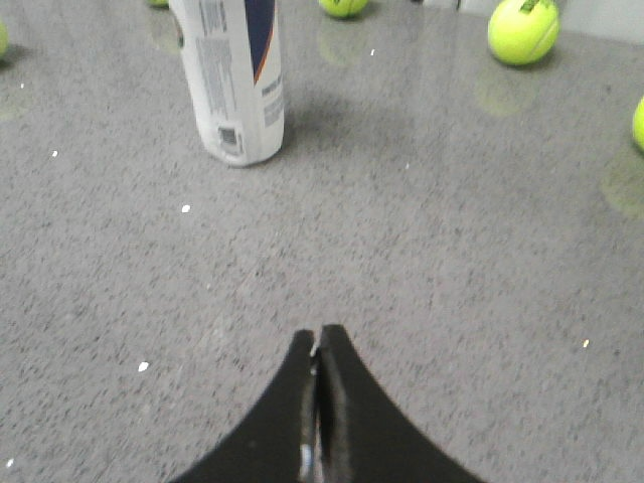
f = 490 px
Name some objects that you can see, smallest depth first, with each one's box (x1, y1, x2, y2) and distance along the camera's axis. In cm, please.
white bottle: [169, 0, 284, 167]; 35.0 cm
yellow-green tennis ball: [633, 98, 644, 150]; 41.9 cm
yellow-green tennis ball: [488, 0, 559, 65]; 49.7 cm

